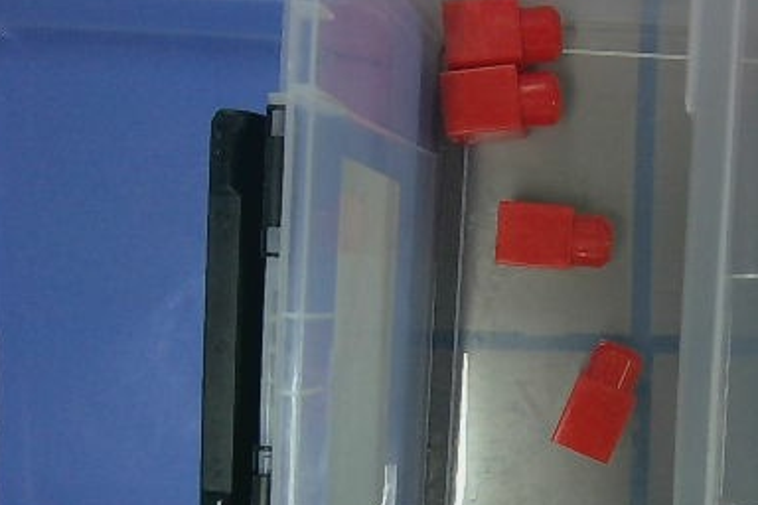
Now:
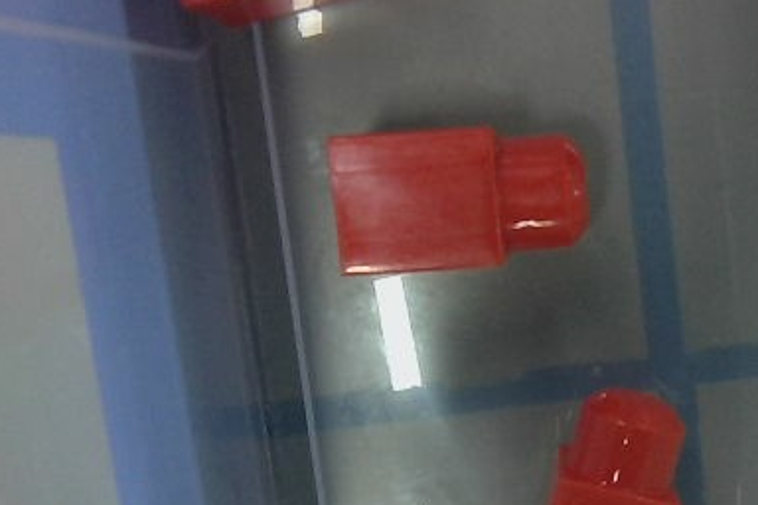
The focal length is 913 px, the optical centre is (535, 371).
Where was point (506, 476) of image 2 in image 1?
[549, 386]
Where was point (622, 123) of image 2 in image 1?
[633, 217]
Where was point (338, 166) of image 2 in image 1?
[502, 214]
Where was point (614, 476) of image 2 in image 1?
[606, 379]
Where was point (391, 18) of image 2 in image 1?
[531, 153]
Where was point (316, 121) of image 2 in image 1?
[487, 195]
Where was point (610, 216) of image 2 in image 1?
[621, 261]
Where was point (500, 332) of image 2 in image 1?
[558, 310]
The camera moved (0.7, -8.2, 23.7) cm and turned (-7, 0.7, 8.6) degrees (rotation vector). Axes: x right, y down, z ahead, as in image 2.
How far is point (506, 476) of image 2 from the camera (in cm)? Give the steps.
Same point in image 1: (549, 386)
Lens distortion: small
Without the rotation = (549, 386) rotated by (7, -0.7, -8.6) degrees = (532, 273)
Shift in y = 273 - 476 = -203 px
Pixels from centre = 273 - 371 = -98 px
Depth = (focal length · move down - pixels from centre · move ahead) / shift = (913 · (-8.2) - (-98) · 23.7) / (-203) = (-7486.6 - (-2322.6)) / (-203) = -5164 / (-203) = 25.4 cm
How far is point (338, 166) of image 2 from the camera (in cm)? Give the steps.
Same point in image 1: (502, 214)
Lens distortion: small
Without the rotation = (502, 214) rotated by (7, -0.7, -8.6) degrees = (457, 104)
Shift in x = 457 - 338 = 119 px
Pixels from centre = 457 - 535 = -78 px
Depth = (focal length · move right - pixels from centre · move ahead) / shift = (913 · 0.7 - (-78) · 23.7) / 119 = (639.1 - (-1848.6)) / 119 = 2487.7 / 119 = 20.9 cm
